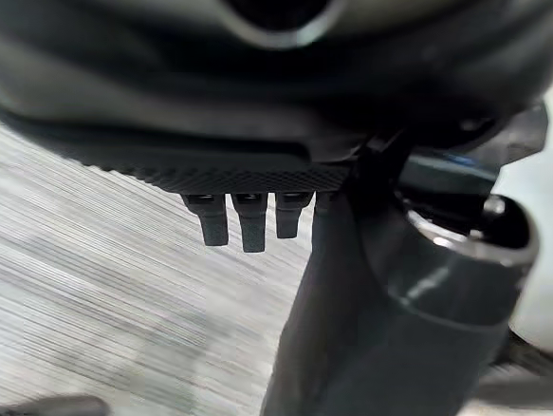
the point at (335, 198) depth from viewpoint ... 67 mm
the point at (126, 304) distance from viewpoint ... 471 mm
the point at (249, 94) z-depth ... 52 mm
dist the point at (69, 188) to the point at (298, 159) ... 562 mm
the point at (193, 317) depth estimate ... 492 mm
